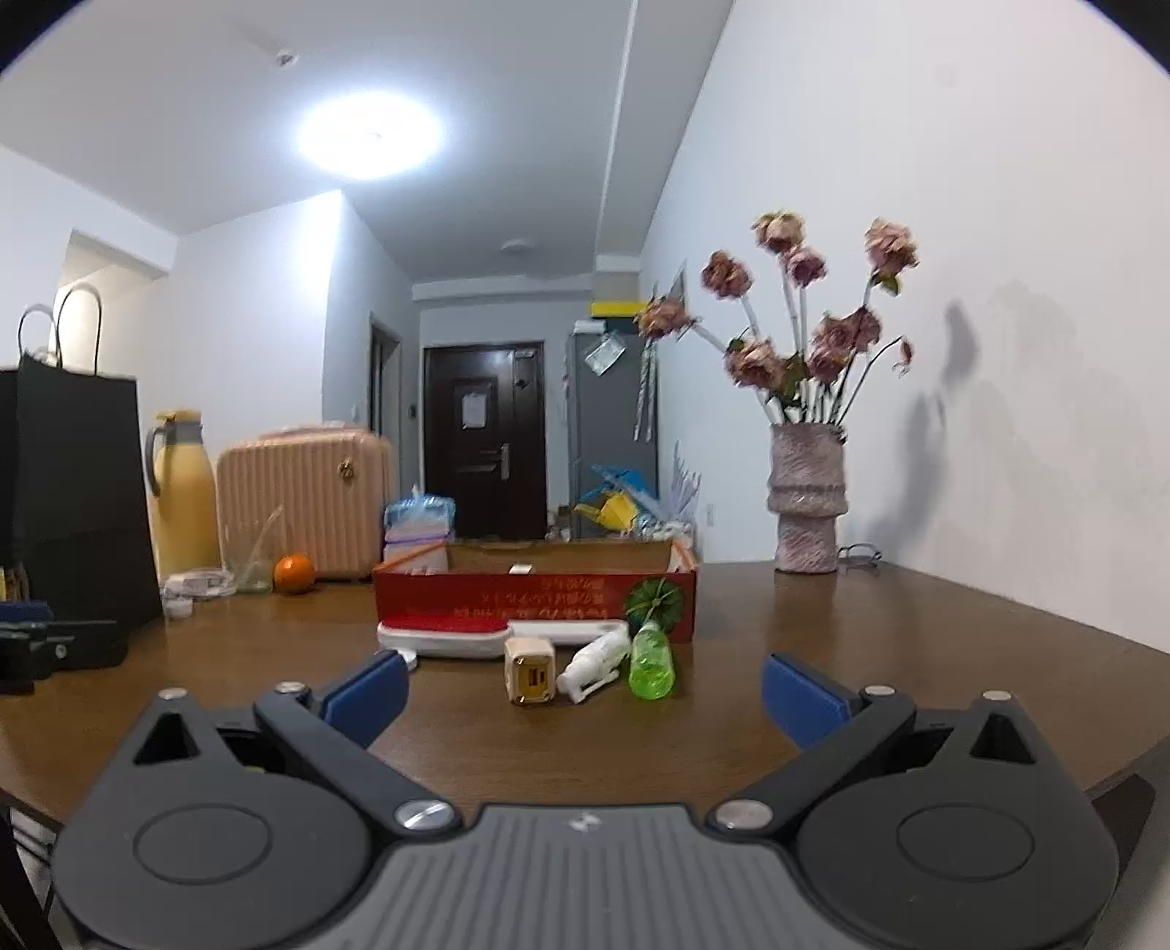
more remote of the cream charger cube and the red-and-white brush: red-and-white brush
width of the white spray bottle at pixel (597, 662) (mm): 34
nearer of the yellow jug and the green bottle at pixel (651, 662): green bottle
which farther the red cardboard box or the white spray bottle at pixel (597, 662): red cardboard box
